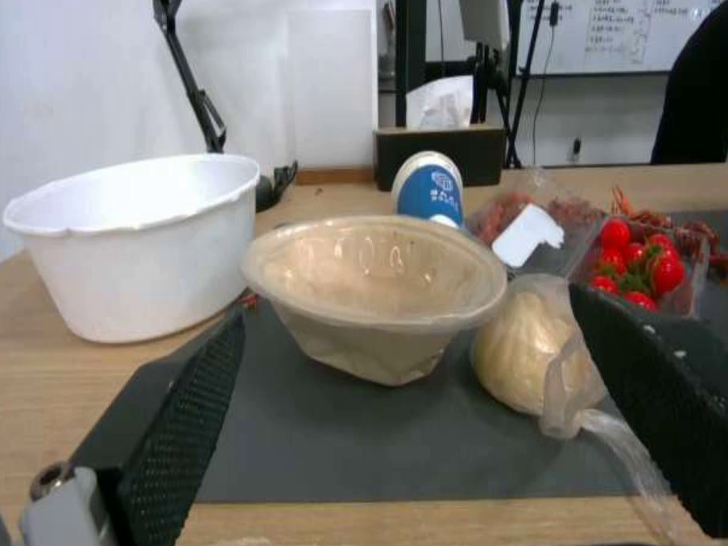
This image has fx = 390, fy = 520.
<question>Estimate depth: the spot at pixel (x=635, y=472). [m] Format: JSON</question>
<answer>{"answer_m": 0.217}</answer>
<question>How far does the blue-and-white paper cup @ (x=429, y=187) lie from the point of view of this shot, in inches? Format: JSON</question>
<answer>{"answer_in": 16.6}</answer>
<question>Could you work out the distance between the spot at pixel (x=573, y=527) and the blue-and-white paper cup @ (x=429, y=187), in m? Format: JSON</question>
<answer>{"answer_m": 0.282}</answer>
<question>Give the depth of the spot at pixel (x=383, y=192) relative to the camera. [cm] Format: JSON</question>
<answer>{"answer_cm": 69.5}</answer>
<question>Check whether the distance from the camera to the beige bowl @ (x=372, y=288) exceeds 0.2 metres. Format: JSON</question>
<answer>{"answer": true}</answer>
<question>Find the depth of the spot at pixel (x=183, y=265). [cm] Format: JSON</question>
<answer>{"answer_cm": 34.1}</answer>
